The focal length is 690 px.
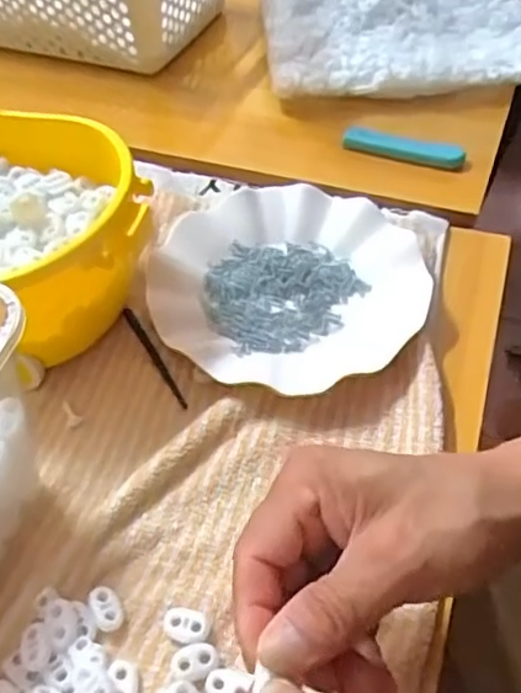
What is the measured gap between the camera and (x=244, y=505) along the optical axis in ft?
1.26

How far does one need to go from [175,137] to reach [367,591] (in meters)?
0.48

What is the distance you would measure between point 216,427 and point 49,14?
1.652 ft

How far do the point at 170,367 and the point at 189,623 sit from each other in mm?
163

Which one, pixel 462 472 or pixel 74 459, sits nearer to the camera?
pixel 462 472

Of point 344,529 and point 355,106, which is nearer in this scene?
point 344,529

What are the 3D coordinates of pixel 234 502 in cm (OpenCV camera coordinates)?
(-1.5, 8.6, 38.5)

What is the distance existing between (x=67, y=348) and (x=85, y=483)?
0.09m

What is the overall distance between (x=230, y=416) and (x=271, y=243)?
0.513 feet

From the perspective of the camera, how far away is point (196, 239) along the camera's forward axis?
50.0cm

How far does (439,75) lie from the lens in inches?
25.02

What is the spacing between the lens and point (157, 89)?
66.8 centimetres

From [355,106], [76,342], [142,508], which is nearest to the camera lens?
[142,508]

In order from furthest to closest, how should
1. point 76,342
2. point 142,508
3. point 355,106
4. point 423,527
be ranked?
1. point 355,106
2. point 76,342
3. point 142,508
4. point 423,527

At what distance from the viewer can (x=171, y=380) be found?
1.430 feet

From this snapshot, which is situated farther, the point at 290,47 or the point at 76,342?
the point at 290,47

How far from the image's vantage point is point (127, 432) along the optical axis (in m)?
0.41

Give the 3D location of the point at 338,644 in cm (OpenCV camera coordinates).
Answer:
(2.7, 10.5, 25.0)

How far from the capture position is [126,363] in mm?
440

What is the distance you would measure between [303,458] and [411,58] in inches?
19.55

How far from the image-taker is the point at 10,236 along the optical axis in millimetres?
428

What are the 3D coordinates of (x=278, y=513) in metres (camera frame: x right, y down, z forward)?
(0.007, 0.065, 0.271)

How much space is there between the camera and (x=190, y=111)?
0.64m
